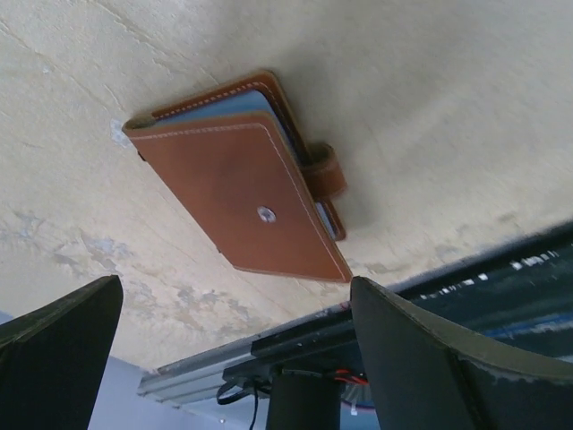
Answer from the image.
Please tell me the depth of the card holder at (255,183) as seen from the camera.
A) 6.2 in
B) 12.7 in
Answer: A
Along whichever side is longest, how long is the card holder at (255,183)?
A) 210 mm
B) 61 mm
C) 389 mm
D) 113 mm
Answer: D
